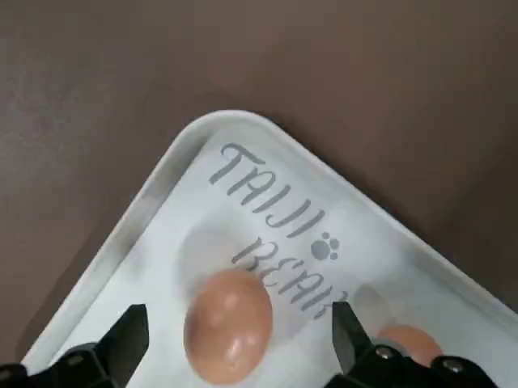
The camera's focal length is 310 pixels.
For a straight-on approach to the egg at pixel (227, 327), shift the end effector 6 millimeters left and 4 millimeters down.
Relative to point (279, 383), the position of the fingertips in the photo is higher.
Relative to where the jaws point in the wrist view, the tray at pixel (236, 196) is 53 millimeters up.
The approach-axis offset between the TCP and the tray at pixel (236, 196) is 15 millimeters.
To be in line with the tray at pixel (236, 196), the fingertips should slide 4 millimeters left.
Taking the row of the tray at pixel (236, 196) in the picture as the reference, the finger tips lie below it.
